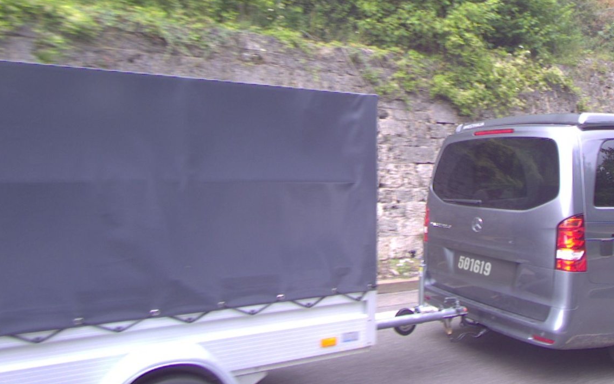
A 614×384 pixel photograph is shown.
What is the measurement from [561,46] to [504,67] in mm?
2354

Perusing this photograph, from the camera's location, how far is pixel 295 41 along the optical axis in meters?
7.84

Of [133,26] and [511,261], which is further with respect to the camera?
[133,26]

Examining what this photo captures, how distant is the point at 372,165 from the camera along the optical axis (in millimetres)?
2835

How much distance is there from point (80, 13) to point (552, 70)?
800 centimetres

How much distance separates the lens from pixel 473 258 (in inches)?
117

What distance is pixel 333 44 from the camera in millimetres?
8069

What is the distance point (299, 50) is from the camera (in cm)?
778

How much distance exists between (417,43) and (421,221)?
23.3ft

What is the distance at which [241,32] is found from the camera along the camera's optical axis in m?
7.51

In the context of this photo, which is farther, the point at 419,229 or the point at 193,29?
the point at 193,29

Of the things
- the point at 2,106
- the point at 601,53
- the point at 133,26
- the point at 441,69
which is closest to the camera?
the point at 2,106

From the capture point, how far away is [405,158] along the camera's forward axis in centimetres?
292

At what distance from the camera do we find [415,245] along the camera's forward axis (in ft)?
9.49

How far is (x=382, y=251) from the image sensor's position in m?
2.93

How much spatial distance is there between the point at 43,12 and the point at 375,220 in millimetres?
5530

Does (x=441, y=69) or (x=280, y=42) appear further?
(x=441, y=69)

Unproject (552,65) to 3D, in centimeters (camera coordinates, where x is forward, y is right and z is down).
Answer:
(962, 473, -234)

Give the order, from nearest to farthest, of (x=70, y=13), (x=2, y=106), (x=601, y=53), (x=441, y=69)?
(x=2, y=106)
(x=70, y=13)
(x=441, y=69)
(x=601, y=53)

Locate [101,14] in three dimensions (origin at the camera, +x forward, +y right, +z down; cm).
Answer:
(686, -243, -206)

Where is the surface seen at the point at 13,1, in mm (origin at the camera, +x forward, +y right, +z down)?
(6562, -3249, -2061)

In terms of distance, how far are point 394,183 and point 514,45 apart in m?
8.16

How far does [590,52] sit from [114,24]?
31.7 ft
